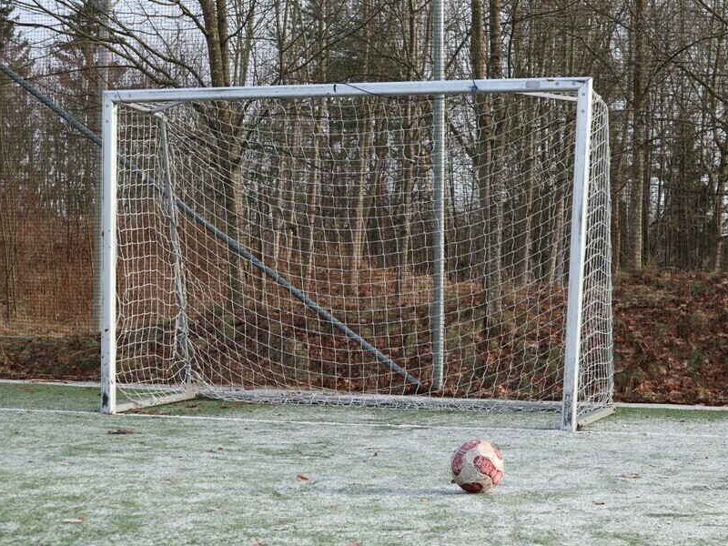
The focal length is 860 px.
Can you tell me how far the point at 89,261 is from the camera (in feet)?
27.1

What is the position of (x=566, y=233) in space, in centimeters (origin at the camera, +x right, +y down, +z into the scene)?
(181, -35, 765)

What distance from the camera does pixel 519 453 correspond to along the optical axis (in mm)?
4384

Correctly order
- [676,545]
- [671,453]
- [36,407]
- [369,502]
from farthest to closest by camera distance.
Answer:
[36,407], [671,453], [369,502], [676,545]

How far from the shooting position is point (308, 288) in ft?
24.9

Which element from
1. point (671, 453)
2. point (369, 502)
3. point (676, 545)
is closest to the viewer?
point (676, 545)

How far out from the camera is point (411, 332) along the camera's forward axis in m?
7.20

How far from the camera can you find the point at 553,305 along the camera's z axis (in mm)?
7595

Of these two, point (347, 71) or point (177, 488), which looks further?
point (347, 71)

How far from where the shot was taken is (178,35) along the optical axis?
25.9 ft

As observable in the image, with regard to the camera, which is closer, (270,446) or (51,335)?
(270,446)

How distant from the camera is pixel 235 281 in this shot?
772 centimetres

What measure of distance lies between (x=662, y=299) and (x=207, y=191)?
4.30m

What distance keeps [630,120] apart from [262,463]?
5.08m

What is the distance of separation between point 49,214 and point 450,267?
3998 millimetres

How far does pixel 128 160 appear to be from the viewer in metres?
6.68

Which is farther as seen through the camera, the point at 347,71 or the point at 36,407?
the point at 347,71

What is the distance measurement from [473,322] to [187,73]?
3.48 m

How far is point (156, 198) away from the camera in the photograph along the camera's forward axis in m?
6.94

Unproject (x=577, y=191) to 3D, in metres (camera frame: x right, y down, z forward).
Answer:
(1.28, -0.49, 5.13)

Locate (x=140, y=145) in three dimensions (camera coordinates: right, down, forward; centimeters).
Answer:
(-183, -105, 706)

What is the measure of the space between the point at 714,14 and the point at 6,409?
6.57 metres

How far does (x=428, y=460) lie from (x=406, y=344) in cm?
322
